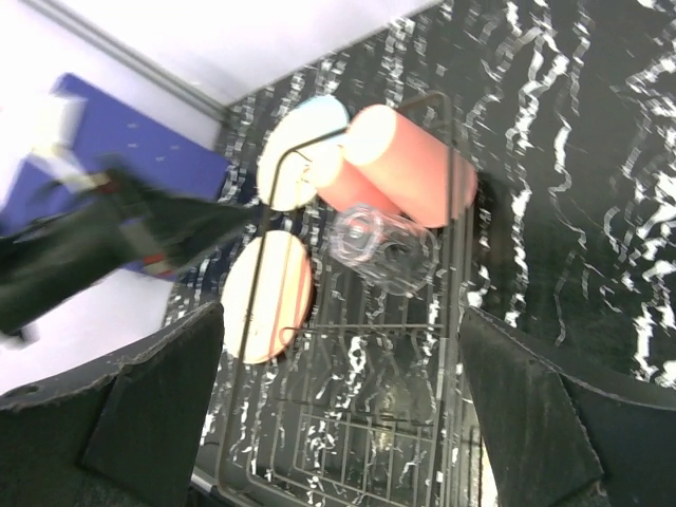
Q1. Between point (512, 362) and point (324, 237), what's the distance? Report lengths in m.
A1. around 0.51 m

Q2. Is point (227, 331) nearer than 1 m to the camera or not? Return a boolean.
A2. true

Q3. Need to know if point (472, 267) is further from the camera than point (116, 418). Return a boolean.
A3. true

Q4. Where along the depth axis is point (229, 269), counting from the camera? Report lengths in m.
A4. around 0.75 m

